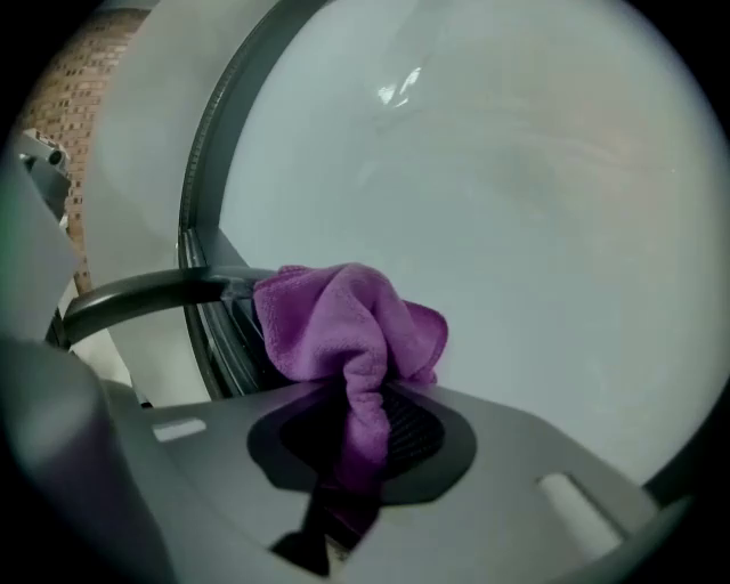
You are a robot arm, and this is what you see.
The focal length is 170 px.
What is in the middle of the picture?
A purple cloth
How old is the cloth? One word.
Unknown
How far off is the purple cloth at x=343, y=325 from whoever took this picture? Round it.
9 cm
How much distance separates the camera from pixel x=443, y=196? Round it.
9 cm
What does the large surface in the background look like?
It is a smooth, shiny, pale grey-white surface with a dark rim on its left.
